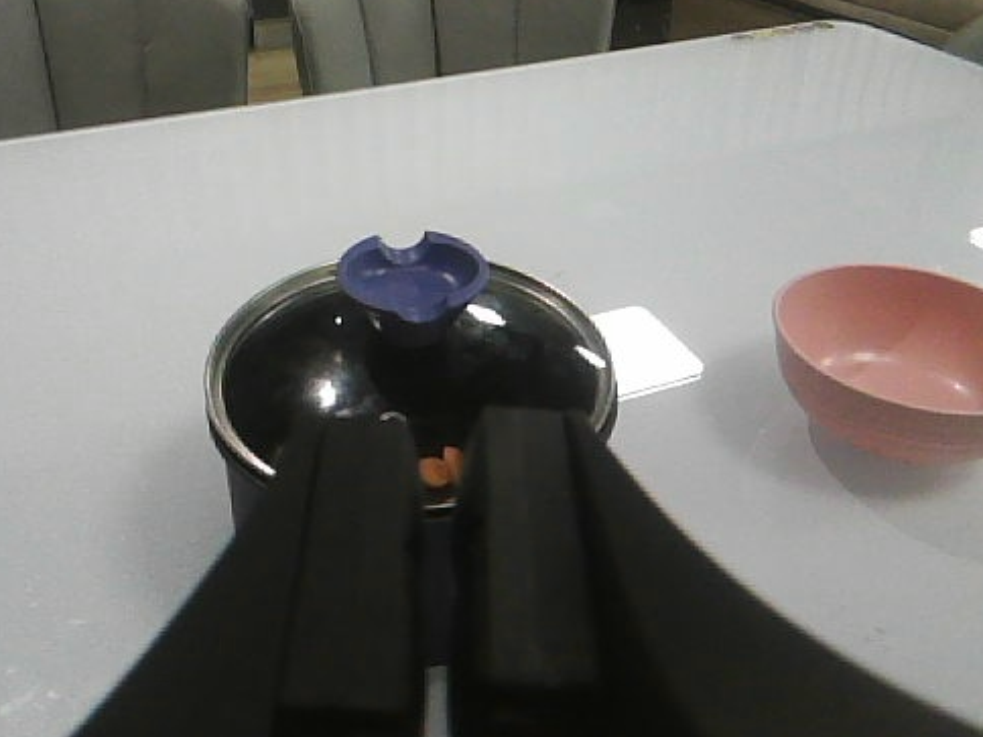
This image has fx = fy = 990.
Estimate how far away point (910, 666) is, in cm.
39.6
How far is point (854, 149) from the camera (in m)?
0.842
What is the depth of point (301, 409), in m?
0.409
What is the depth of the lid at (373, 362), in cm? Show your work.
Real size ≈ 16.9 cm
Edges: (205, 381), (600, 338)
Apparent size = √((600 − 205)² + (381 − 338)²) = 397 px
Distance = focal length × real size / apparent size = 990 × 16.9 / 397 = 42.1 cm
